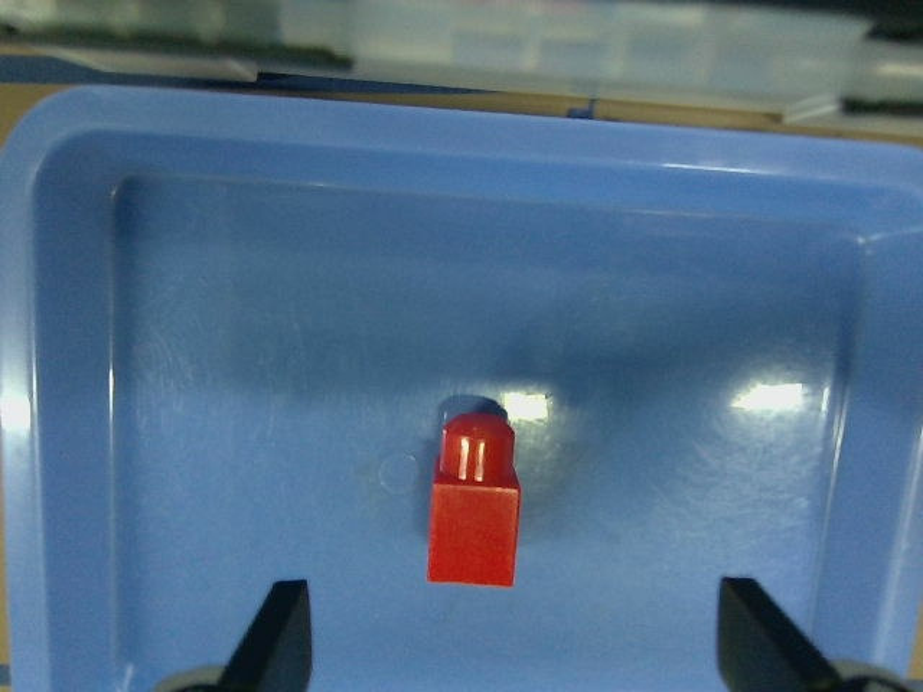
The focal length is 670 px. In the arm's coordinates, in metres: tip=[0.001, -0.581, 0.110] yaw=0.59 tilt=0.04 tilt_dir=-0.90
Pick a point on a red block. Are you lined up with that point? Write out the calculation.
Red block: at (476, 486)
Where the gripper would land: (500, 486)
Error right in the image: about -0.008 m
Error up in the image: about 0.001 m
Image right, in the arm's axes = (cos(yaw), sin(yaw)) = (cos(0.59), sin(0.59)) = (0.831, 0.556)
Image up, in the arm's axes = (-sin(yaw), cos(yaw)) = (-0.556, 0.831)
Move = error right * image right + error up * image up = -0.008 * (0.831, 0.556) + 0.001 * (-0.556, 0.831) = (-0.007, -0.004) m
Goal = tip + move = (0.001, -0.581) + (-0.007, -0.004) = (-0.006, -0.585) m
Length of the move = sqrt((-0.007)^2 + (-0.004)^2) = 0.008 m
Lined up (within 0.02 m)? 0.008 < 0.02, so yes
